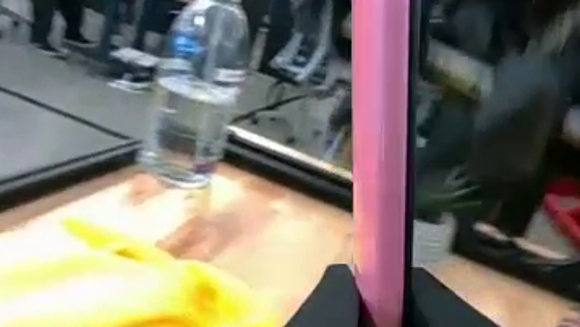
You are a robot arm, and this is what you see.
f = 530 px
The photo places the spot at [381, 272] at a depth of 8.4 centimeters.
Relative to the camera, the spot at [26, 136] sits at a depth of 267.9 centimeters.
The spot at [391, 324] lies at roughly 8.5 centimeters from the camera.
